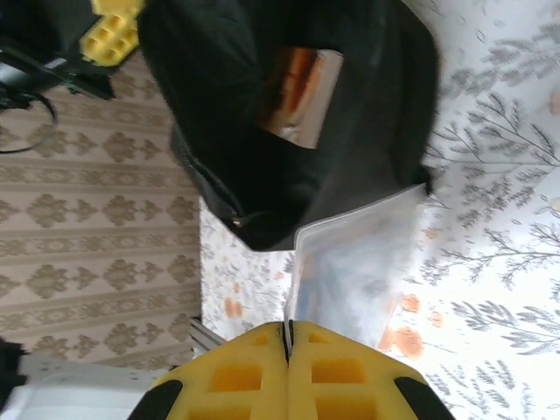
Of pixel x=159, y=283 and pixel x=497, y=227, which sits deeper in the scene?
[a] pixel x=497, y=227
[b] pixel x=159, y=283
[b] pixel x=159, y=283

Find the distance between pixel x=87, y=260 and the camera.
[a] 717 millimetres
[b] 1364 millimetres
[a] 717 millimetres

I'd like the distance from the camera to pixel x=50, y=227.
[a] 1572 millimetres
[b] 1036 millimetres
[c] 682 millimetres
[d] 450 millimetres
[c] 682 millimetres

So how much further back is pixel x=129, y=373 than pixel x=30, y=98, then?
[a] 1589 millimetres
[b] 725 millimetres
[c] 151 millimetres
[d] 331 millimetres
[c] 151 millimetres

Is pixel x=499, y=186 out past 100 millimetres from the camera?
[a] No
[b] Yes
[b] Yes

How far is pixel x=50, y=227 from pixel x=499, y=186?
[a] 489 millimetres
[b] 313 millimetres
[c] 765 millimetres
[c] 765 millimetres

